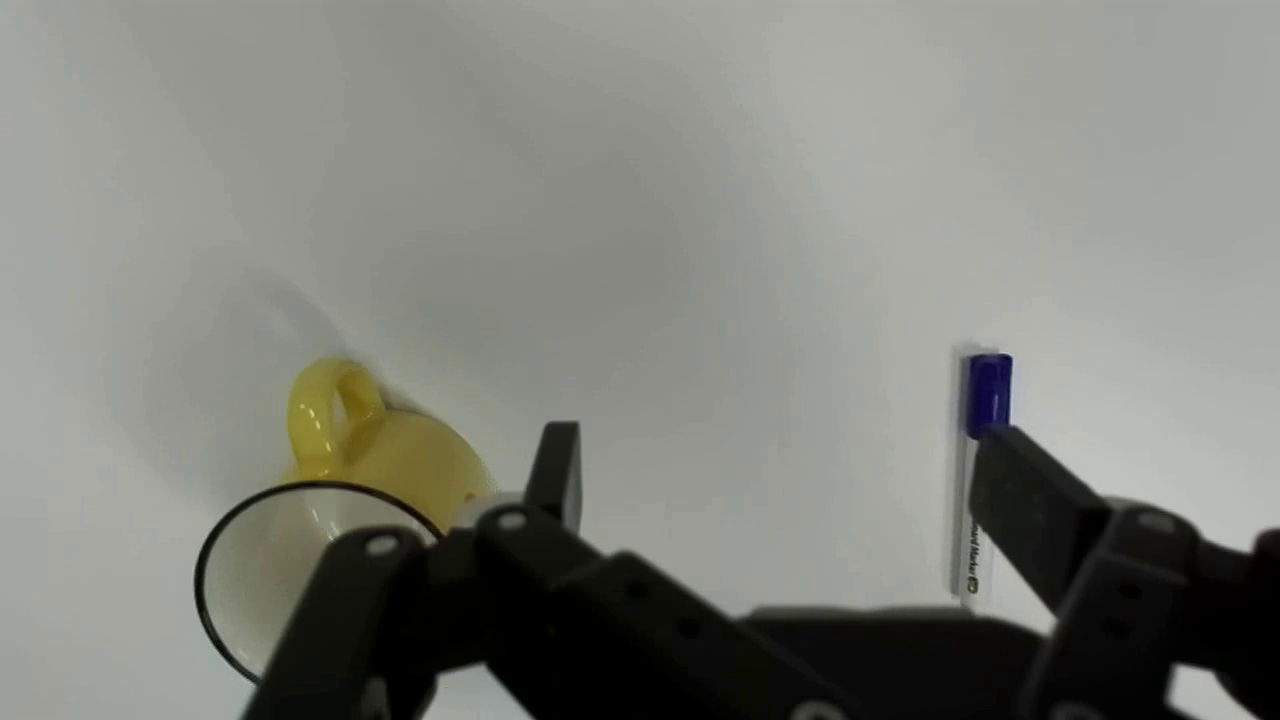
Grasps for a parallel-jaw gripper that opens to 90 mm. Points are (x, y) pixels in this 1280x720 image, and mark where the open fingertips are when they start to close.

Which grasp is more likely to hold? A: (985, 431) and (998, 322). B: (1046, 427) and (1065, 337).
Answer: A

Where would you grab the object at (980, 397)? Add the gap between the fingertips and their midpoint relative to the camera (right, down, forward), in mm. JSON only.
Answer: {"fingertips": [[944, 380], [1028, 376]], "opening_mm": 39, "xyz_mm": [156, 7, 336]}

